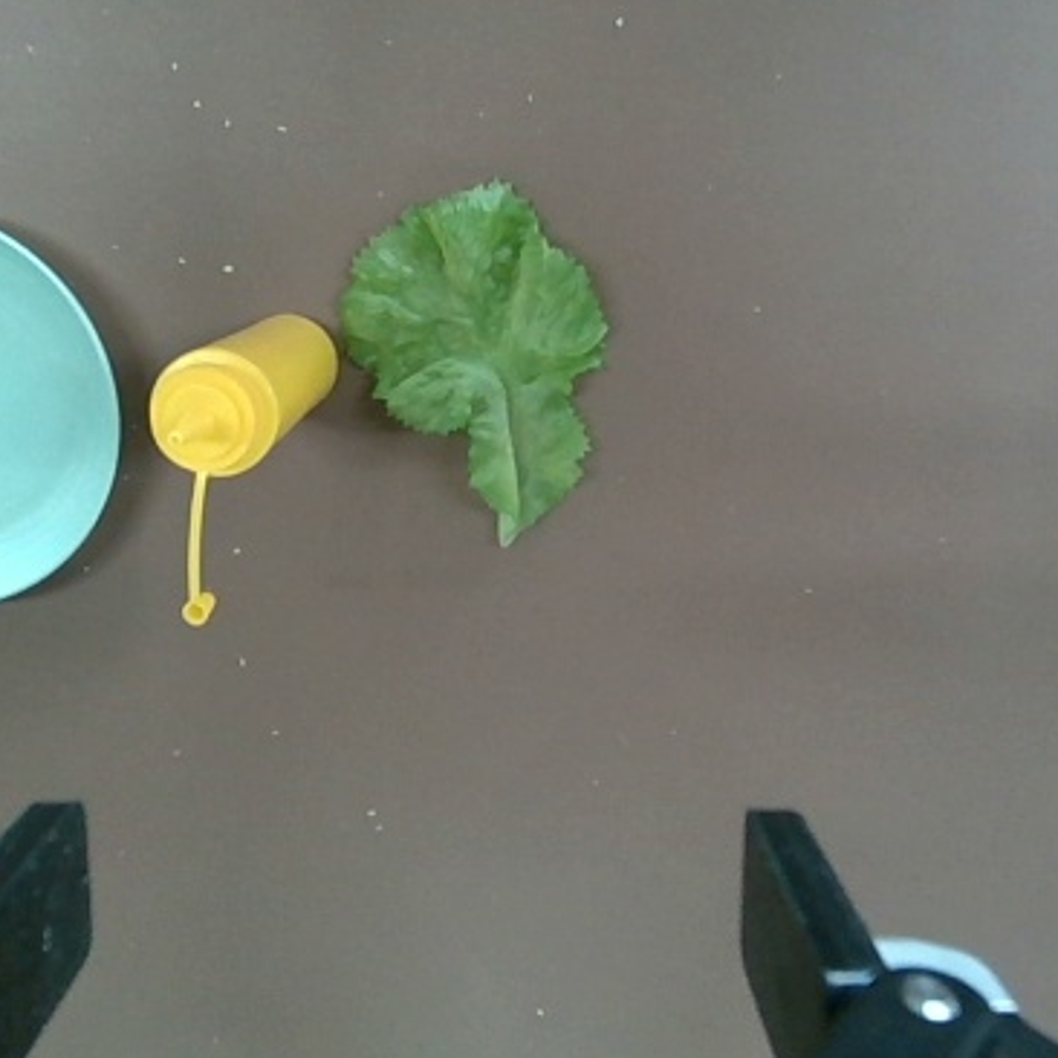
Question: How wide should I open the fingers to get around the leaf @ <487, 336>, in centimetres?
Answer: Just about 14.4 centimetres.

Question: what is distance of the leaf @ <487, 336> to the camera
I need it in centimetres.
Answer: It's 53.2 centimetres away.

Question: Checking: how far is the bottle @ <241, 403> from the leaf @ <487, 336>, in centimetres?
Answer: It comes to 16.3 centimetres.

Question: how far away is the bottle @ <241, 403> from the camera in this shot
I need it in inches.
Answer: Estimated at 15.7 inches.

